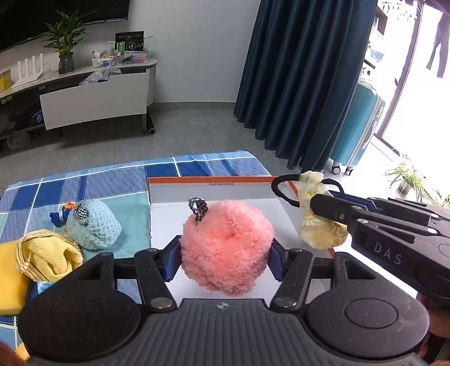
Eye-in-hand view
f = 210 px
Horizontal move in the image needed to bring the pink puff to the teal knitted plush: left.
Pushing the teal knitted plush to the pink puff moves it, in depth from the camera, closer
